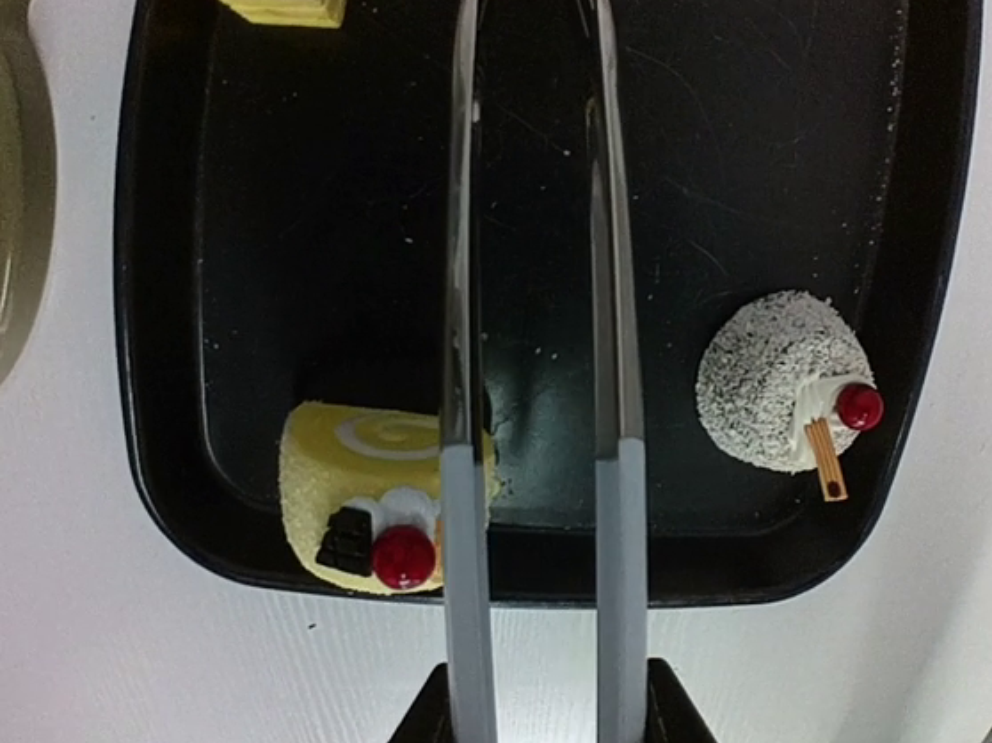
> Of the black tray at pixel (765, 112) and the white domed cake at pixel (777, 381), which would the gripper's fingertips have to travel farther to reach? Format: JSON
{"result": "black tray"}
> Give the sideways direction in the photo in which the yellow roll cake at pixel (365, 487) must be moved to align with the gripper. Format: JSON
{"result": "right"}
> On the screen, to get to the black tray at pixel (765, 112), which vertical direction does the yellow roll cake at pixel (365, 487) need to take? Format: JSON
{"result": "up"}
